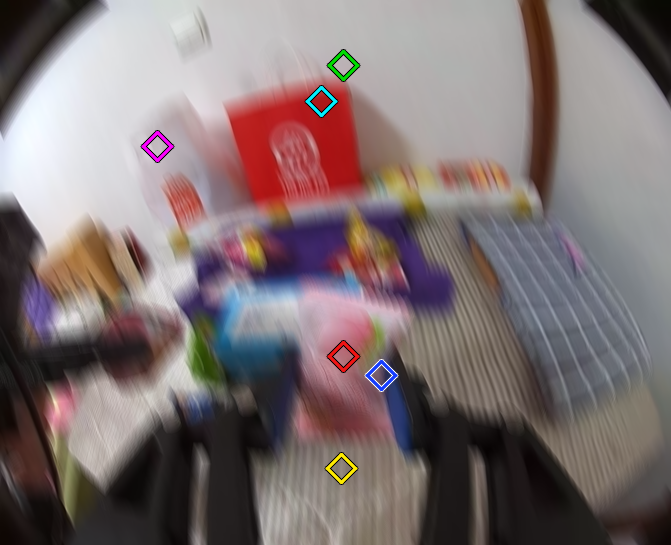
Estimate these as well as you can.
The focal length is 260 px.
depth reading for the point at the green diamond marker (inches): 15.6
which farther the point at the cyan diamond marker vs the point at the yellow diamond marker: point at the cyan diamond marker
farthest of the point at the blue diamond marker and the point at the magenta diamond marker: point at the magenta diamond marker
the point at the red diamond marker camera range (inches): 4.2
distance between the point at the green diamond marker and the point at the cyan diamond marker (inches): 5.8
